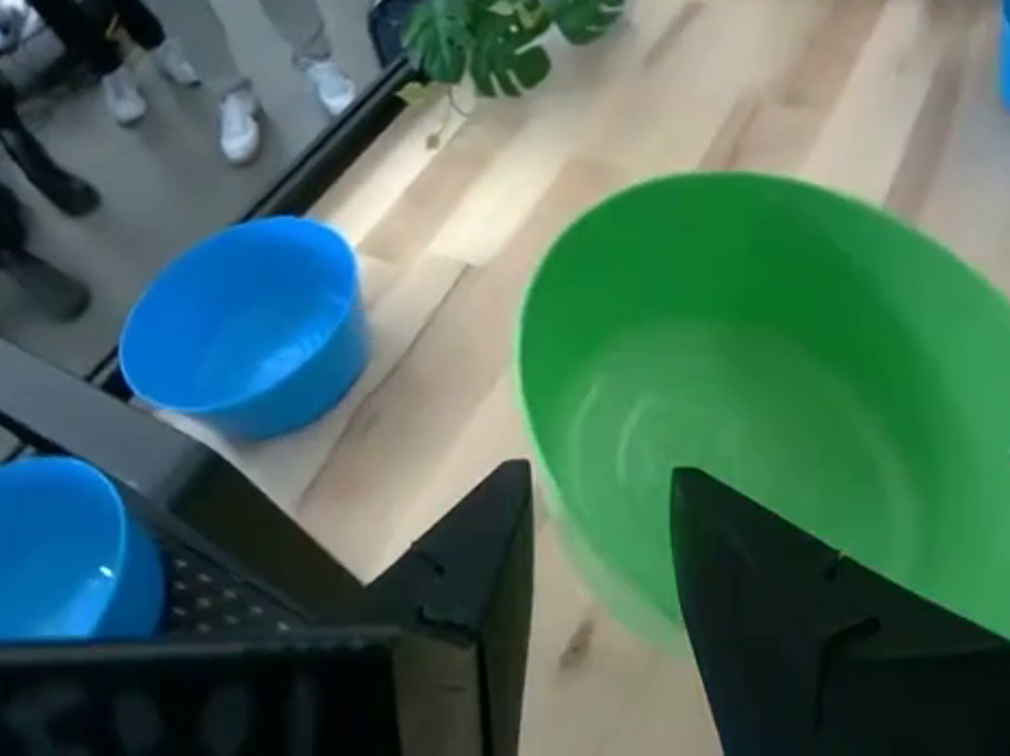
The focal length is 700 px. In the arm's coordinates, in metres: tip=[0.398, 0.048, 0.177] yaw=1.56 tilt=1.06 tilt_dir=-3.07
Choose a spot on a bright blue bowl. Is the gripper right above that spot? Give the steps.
Bright blue bowl: pixel (24, 562)
Going straight down, the gripper lands at: (644, 747)
Gap right in the image: about -0.265 m
Gap up in the image: about 0.078 m
Image right, in the arm's axes = (cos(yaw), sin(yaw)) = (cos(1.56), sin(1.56)) = (0.011, 1.000)
Image up, in the arm's axes = (-sin(yaw), cos(yaw)) = (-1.000, 0.011)
Move = gap right * image right + gap up * image up = -0.265 * (0.011, 1.000) + 0.078 * (-1.000, 0.011) = (-0.081, -0.264) m
Goal = tip + move = (0.398, 0.048) + (-0.081, -0.264) = (0.317, -0.216) m
Distance to move = sqrt((-0.081)^2 + (-0.264)^2) = 0.276 m
Lined up (within 0.02 m)? 0.276 >= 0.02, so no
